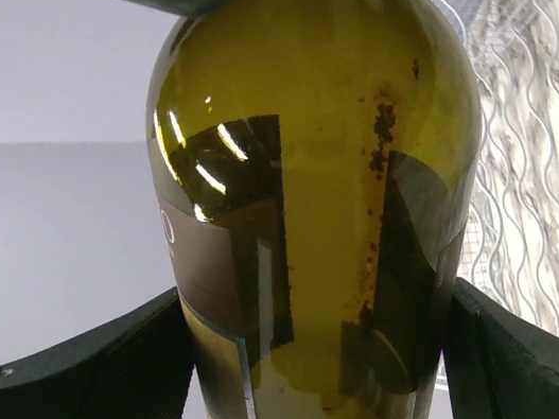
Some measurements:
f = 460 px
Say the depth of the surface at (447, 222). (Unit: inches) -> 3.5
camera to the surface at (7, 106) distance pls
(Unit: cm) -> 74.2
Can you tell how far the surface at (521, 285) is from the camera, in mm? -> 501
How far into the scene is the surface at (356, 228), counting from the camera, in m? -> 0.082
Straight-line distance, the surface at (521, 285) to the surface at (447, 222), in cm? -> 48.9
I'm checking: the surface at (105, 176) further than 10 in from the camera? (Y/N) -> Y
